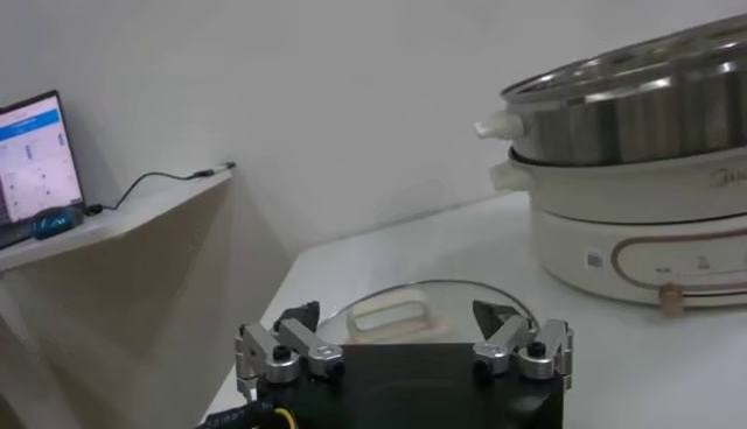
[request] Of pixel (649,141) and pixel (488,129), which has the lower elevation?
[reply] Pixel (649,141) is lower.
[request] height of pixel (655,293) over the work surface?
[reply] Its height is 25 millimeters.
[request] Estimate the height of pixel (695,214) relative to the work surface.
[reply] It's 97 millimeters up.
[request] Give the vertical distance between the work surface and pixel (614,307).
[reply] Its height is 0 millimeters.
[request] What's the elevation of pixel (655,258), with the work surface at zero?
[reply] It's 59 millimeters up.
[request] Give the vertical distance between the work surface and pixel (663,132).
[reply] Its height is 167 millimeters.
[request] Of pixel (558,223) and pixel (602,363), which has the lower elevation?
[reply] Pixel (602,363) is lower.
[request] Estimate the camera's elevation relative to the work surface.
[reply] The camera is at 261 millimeters.
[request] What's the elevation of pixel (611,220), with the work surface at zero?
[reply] It's 93 millimeters up.
